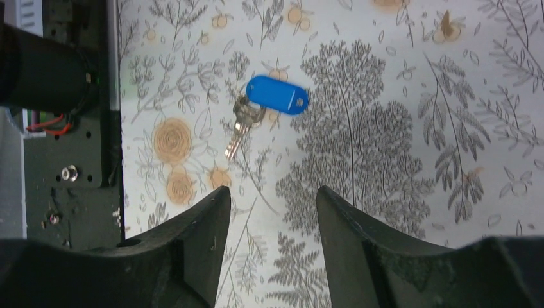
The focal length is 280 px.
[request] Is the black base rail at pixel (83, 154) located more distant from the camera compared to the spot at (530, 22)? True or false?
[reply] True
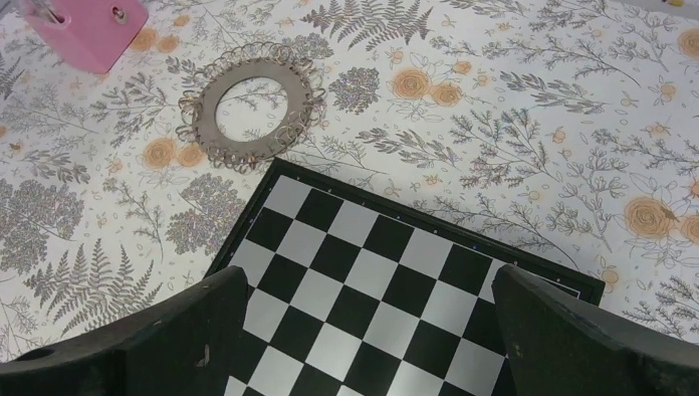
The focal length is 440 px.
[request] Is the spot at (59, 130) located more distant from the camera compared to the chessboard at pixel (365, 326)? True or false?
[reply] True
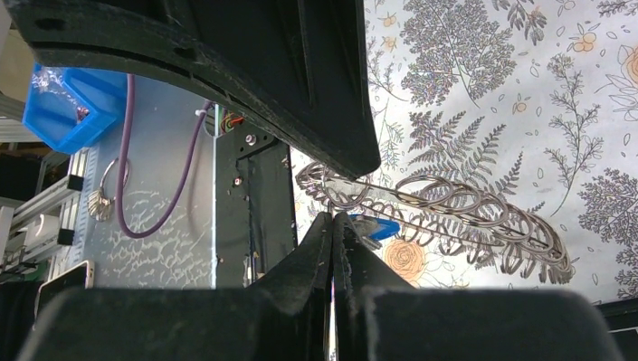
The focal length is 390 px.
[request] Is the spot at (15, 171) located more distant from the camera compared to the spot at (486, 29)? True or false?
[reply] True
